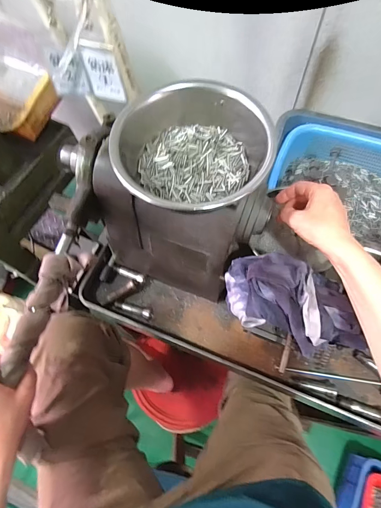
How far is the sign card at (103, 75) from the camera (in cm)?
51.5
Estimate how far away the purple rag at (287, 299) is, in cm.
38.7
